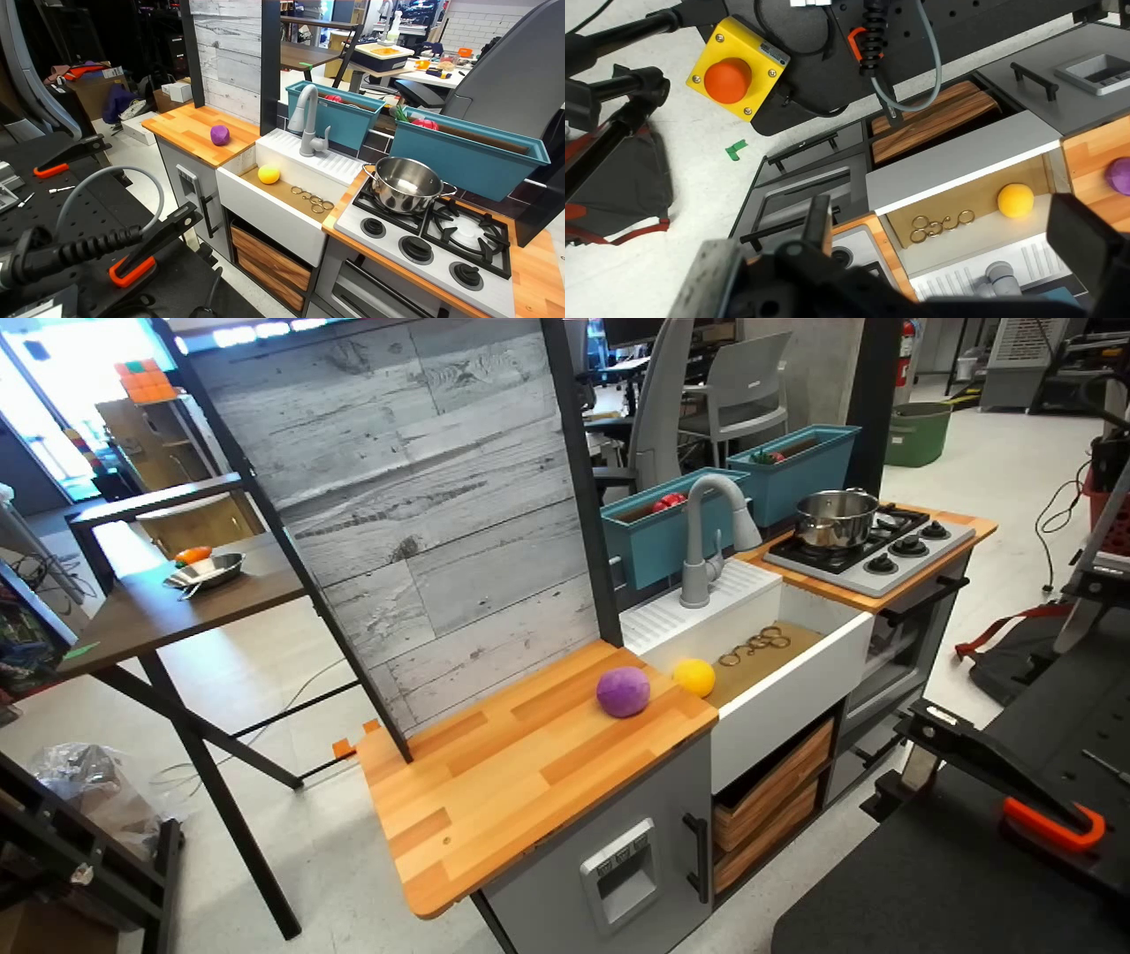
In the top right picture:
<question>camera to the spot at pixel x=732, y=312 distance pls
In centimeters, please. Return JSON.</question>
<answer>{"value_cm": 9.7}</answer>
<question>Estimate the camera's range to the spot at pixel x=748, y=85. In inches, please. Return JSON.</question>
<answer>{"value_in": 16.1}</answer>
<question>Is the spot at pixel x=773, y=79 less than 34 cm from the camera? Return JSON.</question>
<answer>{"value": false}</answer>
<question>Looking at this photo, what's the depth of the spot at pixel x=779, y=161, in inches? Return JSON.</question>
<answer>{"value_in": 46.0}</answer>
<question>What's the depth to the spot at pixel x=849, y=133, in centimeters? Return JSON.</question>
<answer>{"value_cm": 119.7}</answer>
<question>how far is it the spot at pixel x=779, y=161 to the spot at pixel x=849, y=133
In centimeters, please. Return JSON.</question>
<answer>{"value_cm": 22.0}</answer>
